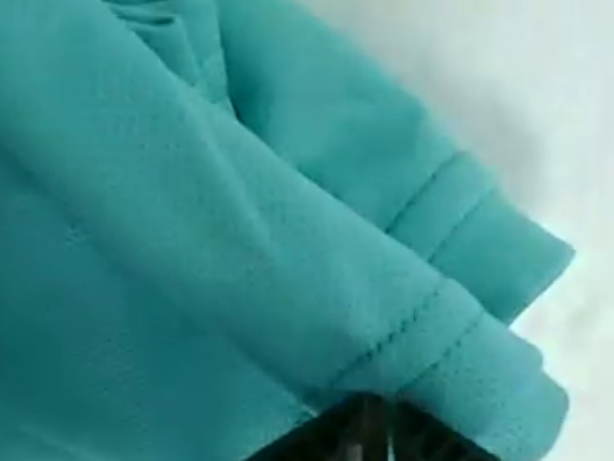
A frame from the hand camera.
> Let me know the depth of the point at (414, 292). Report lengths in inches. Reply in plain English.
The range from the camera to the point at (414, 292) is 5.1in.
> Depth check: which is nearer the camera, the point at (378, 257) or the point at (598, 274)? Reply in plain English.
Comparing the point at (378, 257) and the point at (598, 274), the smaller distance from the camera belongs to the point at (378, 257).
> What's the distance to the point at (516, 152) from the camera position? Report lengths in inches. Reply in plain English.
Relative to the camera, the point at (516, 152) sits at a depth of 5.8in.
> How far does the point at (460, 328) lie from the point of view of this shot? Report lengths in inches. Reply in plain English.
Relative to the camera, the point at (460, 328) sits at a depth of 5.1in.
